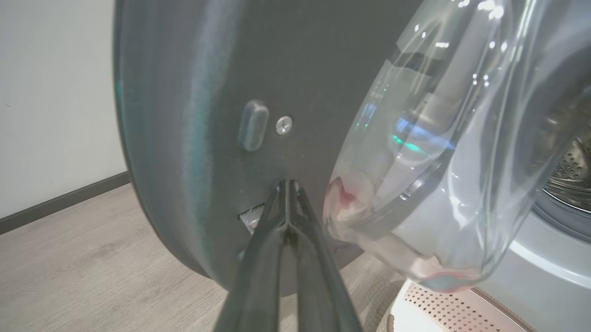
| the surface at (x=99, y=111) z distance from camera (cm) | 65.8 |
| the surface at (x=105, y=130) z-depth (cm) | 69.9 |
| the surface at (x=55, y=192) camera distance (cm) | 70.1 |
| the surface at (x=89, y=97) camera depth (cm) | 62.5 |
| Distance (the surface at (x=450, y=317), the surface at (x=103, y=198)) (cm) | 103.1 |
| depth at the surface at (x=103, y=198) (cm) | 73.5 |
